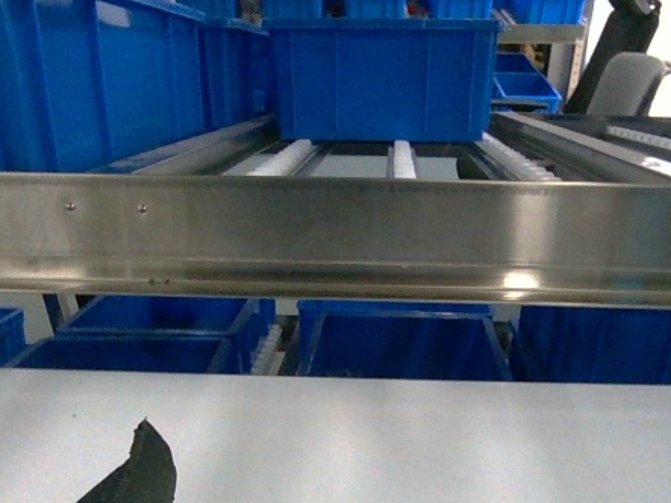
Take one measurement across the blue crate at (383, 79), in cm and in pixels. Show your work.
Actual span ≈ 31.5 cm
Edges: (277, 78), (492, 81)
Span in the image = √((492 - 277)² + (81 - 78)²) = 215 px
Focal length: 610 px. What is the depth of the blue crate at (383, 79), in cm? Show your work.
Depth = focal length × actual span / span in the image = 610 × 31.5 / 215 = 89.4 cm
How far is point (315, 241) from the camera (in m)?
0.487
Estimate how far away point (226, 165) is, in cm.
74.5
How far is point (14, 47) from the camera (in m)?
0.446
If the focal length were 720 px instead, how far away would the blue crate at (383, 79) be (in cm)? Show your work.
Depth = focal length × actual span / span in the image = 720 × 31.5 / 215 = 105.5 cm
